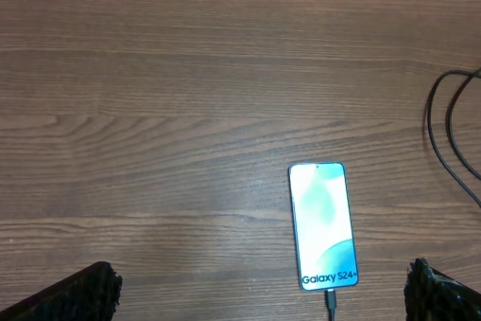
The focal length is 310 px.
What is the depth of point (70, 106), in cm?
37.5
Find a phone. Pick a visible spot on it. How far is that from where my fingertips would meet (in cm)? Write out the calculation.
Where the fingertips would meet: at (263, 279), depth ~ 9.5 cm
Phone: at (327, 263), depth ~ 38.0 cm
Forward = object depth - fingertip depth = 38.0 - 9.5 = 28.5 cm
Right of the fingertips ~ 7.6 cm
Down from the fingertips ~ 8.1 cm
Distance = sqrt(forward**2 + right**2 + down**2) = sqrt(28.5**2 + 7.6**2 + 8.1**2) = 30.6 cm
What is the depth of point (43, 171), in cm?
35.5
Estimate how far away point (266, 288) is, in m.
0.370
